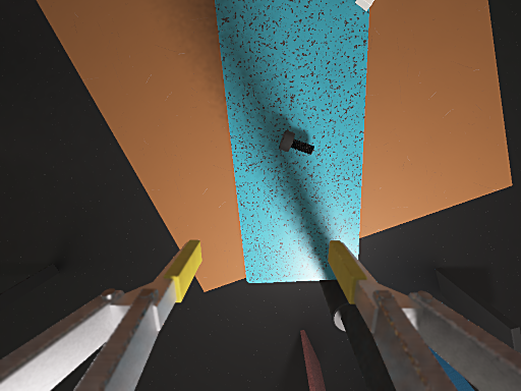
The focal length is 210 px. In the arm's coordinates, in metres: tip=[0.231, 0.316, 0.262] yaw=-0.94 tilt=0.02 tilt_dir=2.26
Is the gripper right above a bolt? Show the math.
Bolt: at (294, 144)
Going straight down, the gripper lands at: (267, 169)
Offset right in the picture ~ 0.051 m
Offset up in the picture ~ 0.053 m
Picture right, in the arm's axes = (cos(yaw), sin(yaw)) = (cos(-0.94), sin(-0.94)) = (0.590, -0.808)
Picture up, in the arm's axes = (-sin(yaw), cos(yaw)) = (0.808, 0.590)
Move = offset right * picture right + offset up * picture up = 0.051 * (0.590, -0.808) + 0.053 * (0.808, 0.590) = (0.073, -0.010) m
New position = tip + move = (0.231, 0.316) + (0.073, -0.010) = (0.304, 0.306) m
Distance to move = sqrt(0.073**2 + (-0.010)**2) = 0.074 m
Lined up (within 0.02 m)? 0.074 >= 0.02, so no
